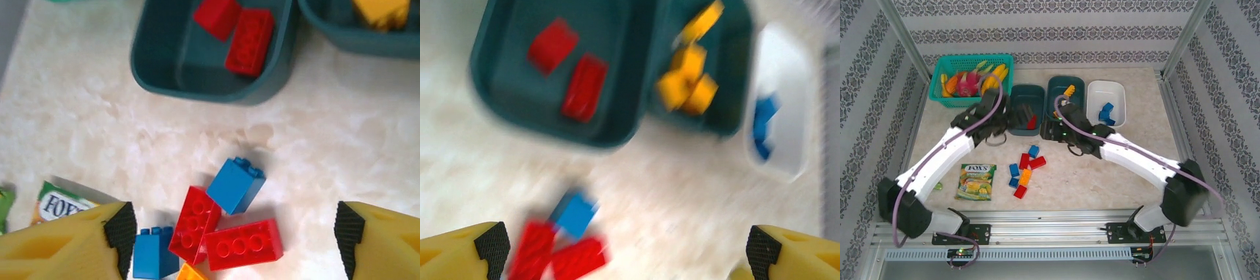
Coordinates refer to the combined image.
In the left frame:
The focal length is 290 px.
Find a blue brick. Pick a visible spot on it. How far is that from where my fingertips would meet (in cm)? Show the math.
Where the fingertips would meet: pixel (236, 216), depth: about 9.3 cm
Blue brick: pixel (236, 185), depth: about 25.0 cm
Ahead = object depth - fingertip depth = 25.0 - 9.3 = 15.7 cm
Right of the fingertips: about 0.1 cm
Down from the fingertips: about 3.2 cm
Straight-line distance = sqrt(ahead^2 + right^2 + down^2) = sqrt(15.7^2 + 0.1^2 + 3.2^2) = 16.0 cm
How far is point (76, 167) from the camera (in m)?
0.39
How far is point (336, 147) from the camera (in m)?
0.25
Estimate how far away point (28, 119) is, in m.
0.46
